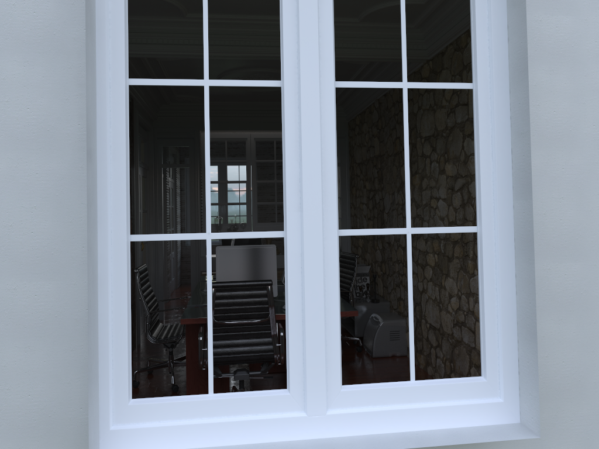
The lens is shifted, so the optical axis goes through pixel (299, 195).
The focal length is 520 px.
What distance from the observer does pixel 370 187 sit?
6.49 metres

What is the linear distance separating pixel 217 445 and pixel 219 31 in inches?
128

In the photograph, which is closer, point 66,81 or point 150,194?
point 66,81

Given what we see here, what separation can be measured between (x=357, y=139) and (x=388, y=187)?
1.51 meters

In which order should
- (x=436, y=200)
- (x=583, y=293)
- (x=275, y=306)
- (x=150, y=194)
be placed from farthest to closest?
(x=150, y=194), (x=436, y=200), (x=275, y=306), (x=583, y=293)

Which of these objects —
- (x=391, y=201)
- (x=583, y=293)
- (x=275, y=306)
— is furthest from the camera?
(x=391, y=201)

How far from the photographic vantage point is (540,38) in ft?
6.98

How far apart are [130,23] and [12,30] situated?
7.65 ft

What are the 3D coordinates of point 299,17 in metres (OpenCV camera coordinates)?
(0.00, -0.64, 1.86)

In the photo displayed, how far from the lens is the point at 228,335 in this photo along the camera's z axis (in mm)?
3571

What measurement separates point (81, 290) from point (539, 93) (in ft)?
6.37

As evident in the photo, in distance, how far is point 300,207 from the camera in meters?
1.85

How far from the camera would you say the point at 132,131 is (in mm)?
5775

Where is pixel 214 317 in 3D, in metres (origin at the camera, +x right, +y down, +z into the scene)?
(-0.58, 0.83, 3.51)

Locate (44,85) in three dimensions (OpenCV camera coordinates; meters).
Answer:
(-0.92, -0.40, 1.87)

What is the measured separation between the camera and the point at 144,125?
669 centimetres

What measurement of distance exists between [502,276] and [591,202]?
0.56m

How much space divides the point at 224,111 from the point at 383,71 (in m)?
2.65

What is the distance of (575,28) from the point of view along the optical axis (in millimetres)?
2151

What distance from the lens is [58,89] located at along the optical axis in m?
1.88

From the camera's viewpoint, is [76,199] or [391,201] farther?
[391,201]

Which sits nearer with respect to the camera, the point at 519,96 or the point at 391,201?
the point at 519,96

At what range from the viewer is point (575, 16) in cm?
215
